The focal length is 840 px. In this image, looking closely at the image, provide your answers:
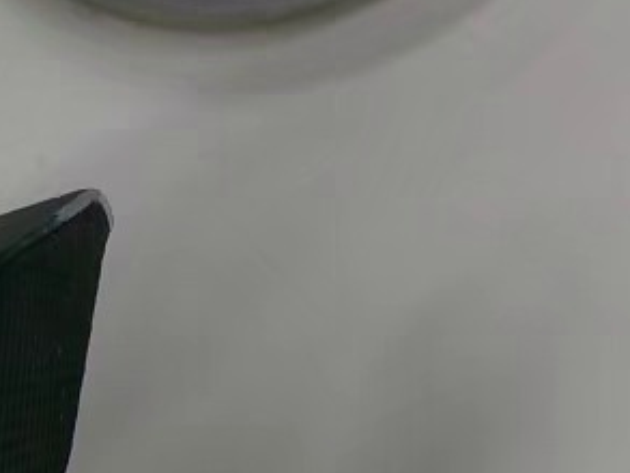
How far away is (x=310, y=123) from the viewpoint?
0.176 m

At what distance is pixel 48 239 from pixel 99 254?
0.018m

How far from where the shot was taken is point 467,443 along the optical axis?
146mm

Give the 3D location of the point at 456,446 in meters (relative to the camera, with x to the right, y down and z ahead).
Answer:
(0.024, 0.036, 0.147)

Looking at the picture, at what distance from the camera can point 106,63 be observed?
172 millimetres

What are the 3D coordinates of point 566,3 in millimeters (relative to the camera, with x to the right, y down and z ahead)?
(60, -56, 196)

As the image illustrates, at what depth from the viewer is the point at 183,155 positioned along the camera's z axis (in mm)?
168

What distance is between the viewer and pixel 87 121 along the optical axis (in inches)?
6.60

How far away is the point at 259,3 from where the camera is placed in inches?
6.40

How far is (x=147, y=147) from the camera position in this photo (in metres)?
0.168

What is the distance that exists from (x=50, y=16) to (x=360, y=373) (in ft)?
0.317

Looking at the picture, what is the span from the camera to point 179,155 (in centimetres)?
16.8

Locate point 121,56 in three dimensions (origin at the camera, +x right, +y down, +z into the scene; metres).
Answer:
(-0.040, -0.037, 0.173)

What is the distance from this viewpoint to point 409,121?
18.0 cm
